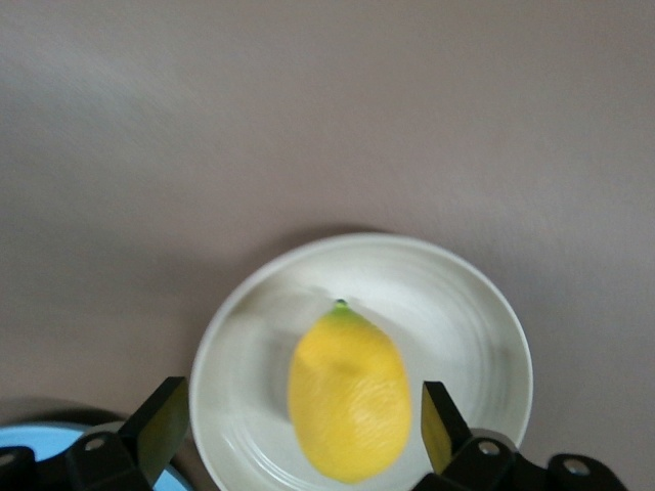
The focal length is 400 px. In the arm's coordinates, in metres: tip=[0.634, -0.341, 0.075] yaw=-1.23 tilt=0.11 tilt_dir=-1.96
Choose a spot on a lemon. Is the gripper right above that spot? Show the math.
Lemon: pixel (348, 395)
Going straight down, the gripper lands at: (304, 371)
Offset right in the image ≈ 0.020 m
Offset up in the image ≈ -0.009 m
Image right, in the arm's axes = (cos(yaw), sin(yaw)) = (cos(-1.23), sin(-1.23)) = (0.334, -0.942)
Image up, in the arm's axes = (-sin(yaw), cos(yaw)) = (0.942, 0.334)
Move = offset right × image right + offset up × image up = 0.020 × (0.334, -0.942) + (-0.009) × (0.942, 0.334) = (-0.002, -0.022) m
Goal = tip + move = (0.634, -0.341) + (-0.002, -0.022) = (0.632, -0.363) m
Distance to move = √((-0.002)² + (-0.022)²) = 0.022 m
Lined up (within 0.02 m)? 0.022 ≥ 0.02, so no
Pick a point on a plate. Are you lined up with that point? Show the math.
Plate: pixel (481, 328)
Going straight down, the gripper lands at: (304, 371)
Offset right in the image ≈ 0.106 m
Offset up in the image ≈ 0.002 m
Image right, in the arm's axes = (cos(yaw), sin(yaw)) = (cos(-1.23), sin(-1.23)) = (0.334, -0.942)
Image up, in the arm's axes = (-sin(yaw), cos(yaw)) = (0.942, 0.334)
Move = offset right × image right + offset up × image up = 0.106 × (0.334, -0.942) + 0.002 × (0.942, 0.334) = (0.037, -0.099) m
Goal = tip + move = (0.634, -0.341) + (0.037, -0.099) = (0.671, -0.440) m
Distance to move = √(0.037² + (-0.099)²) = 0.106 m
Lined up (within 0.02 m)? 0.106 ≥ 0.02, so no
